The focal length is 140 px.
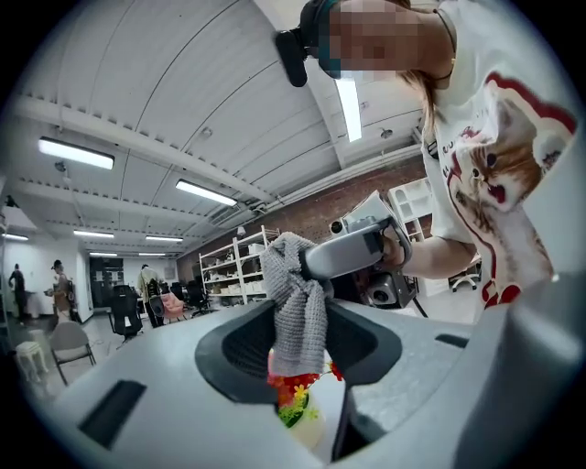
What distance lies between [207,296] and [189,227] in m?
2.426

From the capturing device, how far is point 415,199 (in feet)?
6.922

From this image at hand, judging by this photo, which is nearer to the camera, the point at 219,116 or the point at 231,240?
the point at 219,116

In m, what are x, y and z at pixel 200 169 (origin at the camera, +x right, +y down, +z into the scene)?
(-1.515, -1.004, 1.855)

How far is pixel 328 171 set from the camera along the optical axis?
3112 mm

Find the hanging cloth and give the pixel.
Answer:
(295, 312)

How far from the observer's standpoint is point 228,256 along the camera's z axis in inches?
150.74

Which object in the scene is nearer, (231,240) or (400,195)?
(400,195)

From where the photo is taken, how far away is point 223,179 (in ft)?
7.510

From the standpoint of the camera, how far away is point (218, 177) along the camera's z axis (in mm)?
2177

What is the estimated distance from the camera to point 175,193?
241.8 cm

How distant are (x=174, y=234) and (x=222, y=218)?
245.1cm

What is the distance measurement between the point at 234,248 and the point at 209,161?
2.174m

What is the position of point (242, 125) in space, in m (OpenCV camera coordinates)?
(-0.720, -1.478, 1.553)

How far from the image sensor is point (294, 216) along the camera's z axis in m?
3.479

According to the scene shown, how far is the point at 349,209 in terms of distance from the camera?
2901 mm

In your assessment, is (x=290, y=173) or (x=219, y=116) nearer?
(x=219, y=116)

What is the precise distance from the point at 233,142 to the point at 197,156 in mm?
655
